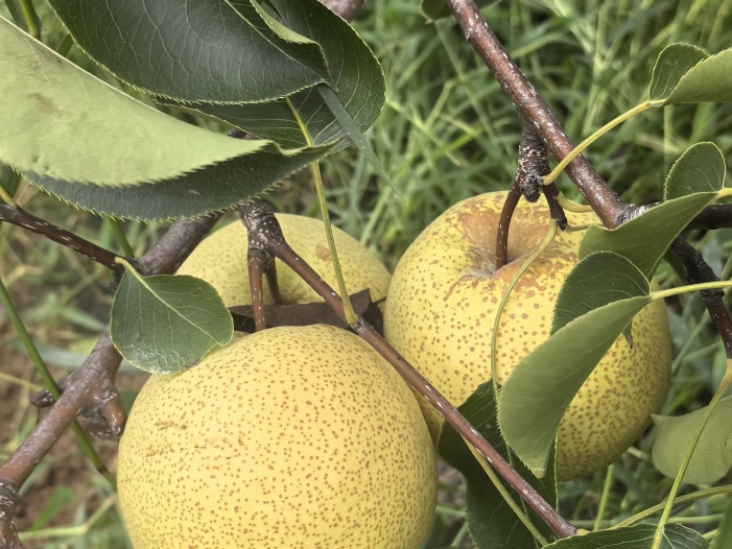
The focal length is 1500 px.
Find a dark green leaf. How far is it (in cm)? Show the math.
Location: (188, 187)
Endpoints: (31, 182), (324, 153)
Size in pixels = sqrt((324 - 31)^2 + (182 - 153)^2) = 294 px
Physical size: about 7.8 cm
Depth = focal length * physical size / size in pixels = 1500 * 7.8 / 294 = 39.8 cm
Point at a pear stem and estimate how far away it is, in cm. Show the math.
Location: (257, 286)
Endpoints: (251, 245), (260, 329)
Size in pixels = sqrt((260 - 251)^2 + (329 - 245)^2) = 84 px
Physical size: about 2.6 cm
Depth = focal length * physical size / size in pixels = 1500 * 2.6 / 84 = 46.4 cm
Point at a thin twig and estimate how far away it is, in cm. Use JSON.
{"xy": [711, 297], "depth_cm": 41.9}
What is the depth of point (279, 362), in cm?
44.2
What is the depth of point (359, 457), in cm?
43.5
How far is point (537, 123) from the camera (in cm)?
43.1
